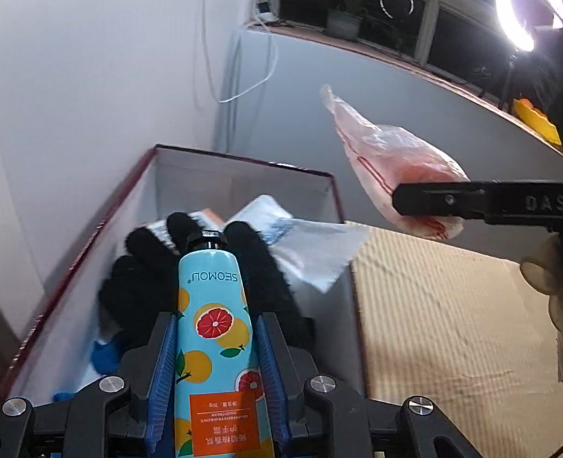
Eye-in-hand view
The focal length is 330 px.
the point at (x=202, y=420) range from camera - 91 mm
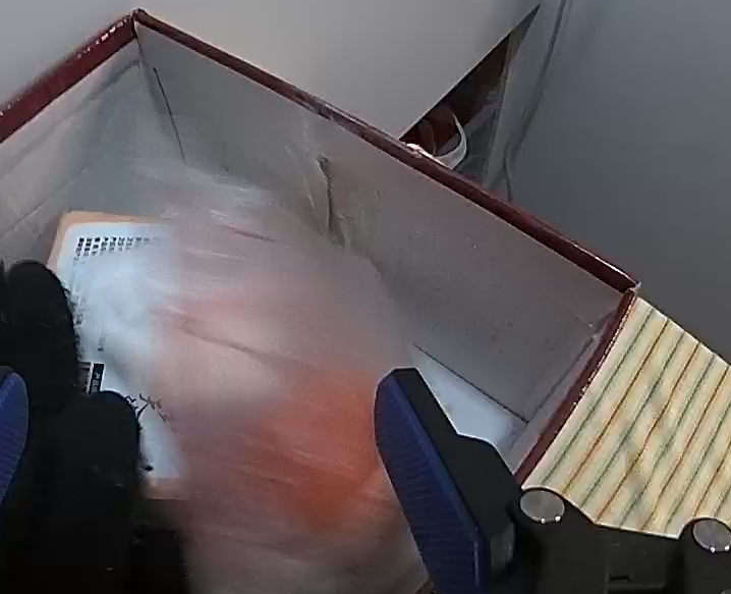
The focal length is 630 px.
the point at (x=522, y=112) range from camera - 658 mm
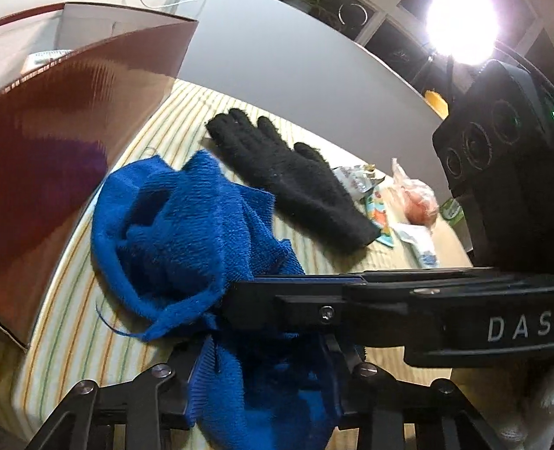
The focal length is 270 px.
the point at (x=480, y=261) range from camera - 104 mm
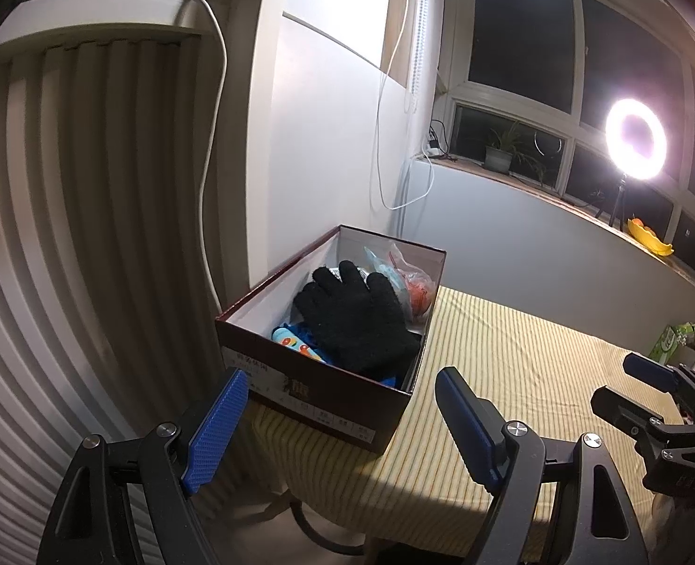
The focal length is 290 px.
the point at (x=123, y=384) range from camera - 280 mm
